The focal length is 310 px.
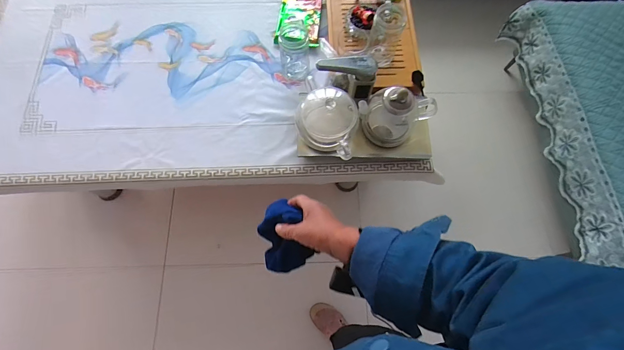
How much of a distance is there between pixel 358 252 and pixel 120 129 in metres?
0.85

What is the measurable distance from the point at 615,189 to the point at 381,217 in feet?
2.48

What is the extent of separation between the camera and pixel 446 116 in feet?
5.47

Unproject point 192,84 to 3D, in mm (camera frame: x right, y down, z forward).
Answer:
(-368, -279, 960)

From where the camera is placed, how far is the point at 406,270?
36.3cm

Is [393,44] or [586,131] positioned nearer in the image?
[393,44]

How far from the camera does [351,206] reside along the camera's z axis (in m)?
1.31

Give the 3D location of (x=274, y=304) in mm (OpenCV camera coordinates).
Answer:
(-153, 535, 1295)

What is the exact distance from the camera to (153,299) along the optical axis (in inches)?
48.46

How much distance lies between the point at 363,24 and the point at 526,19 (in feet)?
2.66

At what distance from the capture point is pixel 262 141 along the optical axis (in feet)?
2.91

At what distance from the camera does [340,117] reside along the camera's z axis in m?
0.79

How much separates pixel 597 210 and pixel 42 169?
1.72 m

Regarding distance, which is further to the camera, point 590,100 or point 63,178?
point 590,100

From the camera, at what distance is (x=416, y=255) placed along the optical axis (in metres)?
0.37

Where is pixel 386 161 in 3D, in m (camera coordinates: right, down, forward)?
(0.213, -0.038, 0.878)

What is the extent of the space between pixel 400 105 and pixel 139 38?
0.86 metres

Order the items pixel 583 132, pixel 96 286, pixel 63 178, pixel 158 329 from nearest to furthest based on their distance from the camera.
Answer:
pixel 63 178 → pixel 583 132 → pixel 158 329 → pixel 96 286

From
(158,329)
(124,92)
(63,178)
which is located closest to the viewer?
(63,178)

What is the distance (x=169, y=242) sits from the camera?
1.27m

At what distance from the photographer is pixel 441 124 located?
1.70 m

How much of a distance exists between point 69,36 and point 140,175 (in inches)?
21.97
